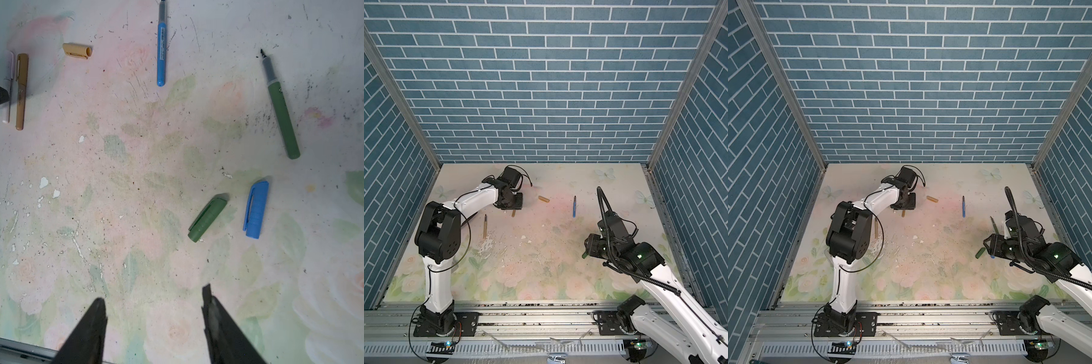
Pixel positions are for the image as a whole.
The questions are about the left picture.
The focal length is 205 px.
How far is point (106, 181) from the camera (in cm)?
30.5
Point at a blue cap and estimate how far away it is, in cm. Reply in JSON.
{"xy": [256, 210], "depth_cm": 21.8}
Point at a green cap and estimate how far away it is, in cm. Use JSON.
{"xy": [208, 217], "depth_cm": 23.5}
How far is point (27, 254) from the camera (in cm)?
35.5
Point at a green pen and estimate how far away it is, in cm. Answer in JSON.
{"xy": [282, 107], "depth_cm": 21.8}
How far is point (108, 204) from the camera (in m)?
0.300
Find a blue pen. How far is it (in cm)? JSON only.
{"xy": [161, 50], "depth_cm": 27.8}
